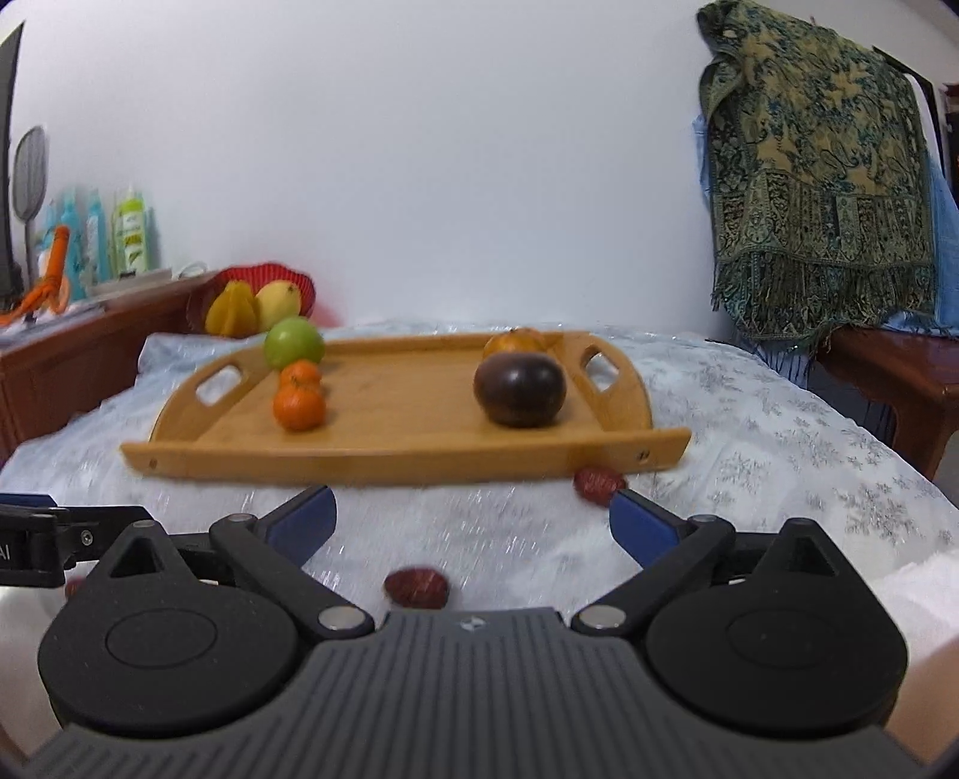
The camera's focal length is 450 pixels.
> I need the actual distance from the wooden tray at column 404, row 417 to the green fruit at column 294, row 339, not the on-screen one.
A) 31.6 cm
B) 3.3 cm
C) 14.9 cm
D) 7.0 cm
C
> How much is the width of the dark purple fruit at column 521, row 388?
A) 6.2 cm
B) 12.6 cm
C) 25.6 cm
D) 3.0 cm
A
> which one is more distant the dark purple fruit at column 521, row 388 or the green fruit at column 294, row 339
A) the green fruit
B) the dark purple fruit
A
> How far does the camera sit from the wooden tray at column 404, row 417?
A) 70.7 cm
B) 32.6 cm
B
